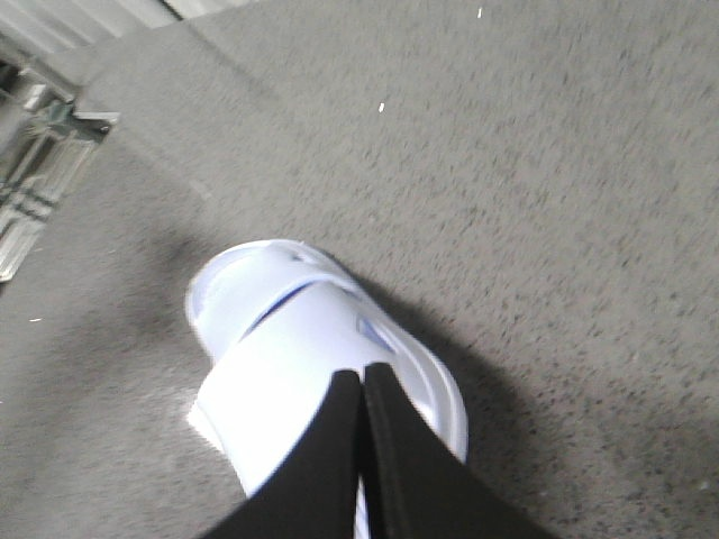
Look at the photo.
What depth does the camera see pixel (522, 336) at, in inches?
roughly 11.2 inches
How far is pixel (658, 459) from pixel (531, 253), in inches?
roughly 4.7 inches
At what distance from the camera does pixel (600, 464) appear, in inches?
roughly 9.2 inches
